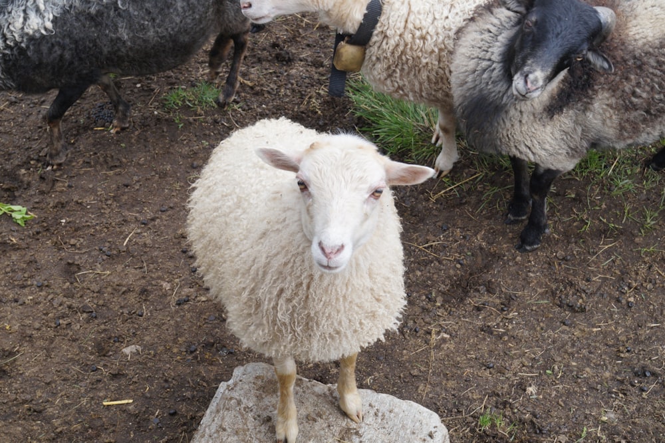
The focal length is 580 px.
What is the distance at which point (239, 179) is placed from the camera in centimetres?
299

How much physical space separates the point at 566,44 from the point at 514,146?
73cm

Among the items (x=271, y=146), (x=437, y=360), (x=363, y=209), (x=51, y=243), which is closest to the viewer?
(x=363, y=209)

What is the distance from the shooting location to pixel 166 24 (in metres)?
4.39

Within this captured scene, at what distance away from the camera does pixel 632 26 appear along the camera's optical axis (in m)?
3.56

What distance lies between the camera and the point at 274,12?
3900 mm

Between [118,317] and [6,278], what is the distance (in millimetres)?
898

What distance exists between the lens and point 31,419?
3.28m

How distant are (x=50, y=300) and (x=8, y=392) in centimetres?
69

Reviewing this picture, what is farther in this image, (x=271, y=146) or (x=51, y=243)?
(x=51, y=243)

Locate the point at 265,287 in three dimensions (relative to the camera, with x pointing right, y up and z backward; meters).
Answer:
(-0.30, -0.29, -2.56)

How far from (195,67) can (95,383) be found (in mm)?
3220

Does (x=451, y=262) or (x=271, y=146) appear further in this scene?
(x=451, y=262)

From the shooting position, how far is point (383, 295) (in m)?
2.68

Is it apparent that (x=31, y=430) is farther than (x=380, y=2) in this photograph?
No

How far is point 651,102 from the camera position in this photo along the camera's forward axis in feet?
11.6

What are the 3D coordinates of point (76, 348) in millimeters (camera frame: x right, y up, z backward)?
(-1606, -794, -3658)

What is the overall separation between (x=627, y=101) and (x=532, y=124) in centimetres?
55

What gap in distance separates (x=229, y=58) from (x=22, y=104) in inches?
77.1

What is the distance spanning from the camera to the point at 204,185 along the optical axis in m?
3.28

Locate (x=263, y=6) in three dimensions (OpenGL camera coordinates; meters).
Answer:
(-0.46, 1.41, -3.83)

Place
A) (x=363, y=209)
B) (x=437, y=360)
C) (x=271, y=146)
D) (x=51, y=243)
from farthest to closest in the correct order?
1. (x=51, y=243)
2. (x=437, y=360)
3. (x=271, y=146)
4. (x=363, y=209)

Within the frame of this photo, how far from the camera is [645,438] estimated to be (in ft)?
10.4
